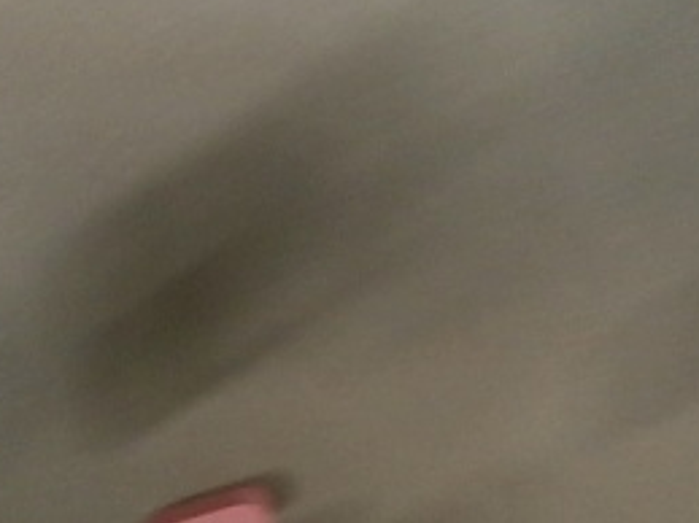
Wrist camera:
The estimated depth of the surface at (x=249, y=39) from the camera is 17.5 centimetres.
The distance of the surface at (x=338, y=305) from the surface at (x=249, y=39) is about 5.0 centimetres.
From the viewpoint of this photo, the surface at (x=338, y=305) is 19.0 centimetres away.
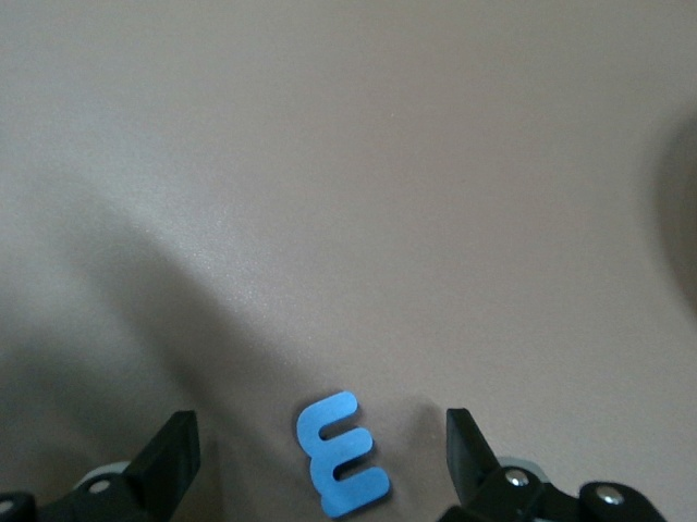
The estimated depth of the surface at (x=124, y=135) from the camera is 21.3 centimetres.
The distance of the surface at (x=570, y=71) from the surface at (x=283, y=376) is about 22.2 centimetres.
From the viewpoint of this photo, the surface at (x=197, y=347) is 16.8 centimetres away.
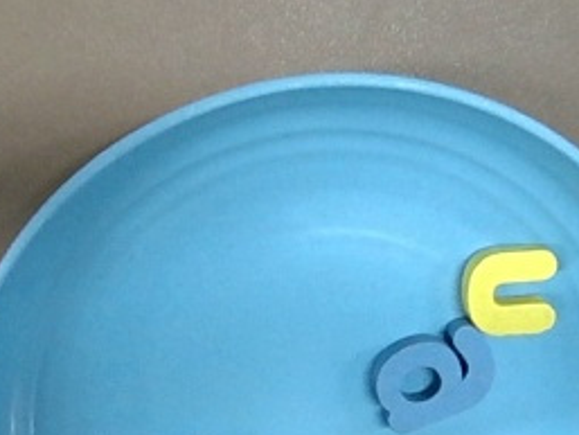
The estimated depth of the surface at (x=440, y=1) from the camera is 22.4 centimetres.
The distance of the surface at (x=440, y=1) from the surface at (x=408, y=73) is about 1.9 centimetres.
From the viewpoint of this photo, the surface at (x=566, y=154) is 20.7 centimetres away.
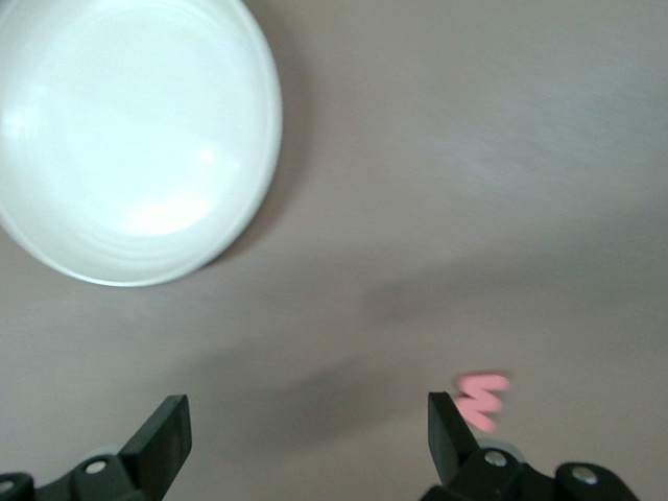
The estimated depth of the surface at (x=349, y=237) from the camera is 24.9 centimetres.
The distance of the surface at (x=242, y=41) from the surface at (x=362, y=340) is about 19.4 centimetres.
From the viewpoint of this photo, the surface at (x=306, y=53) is 24.3 centimetres away.
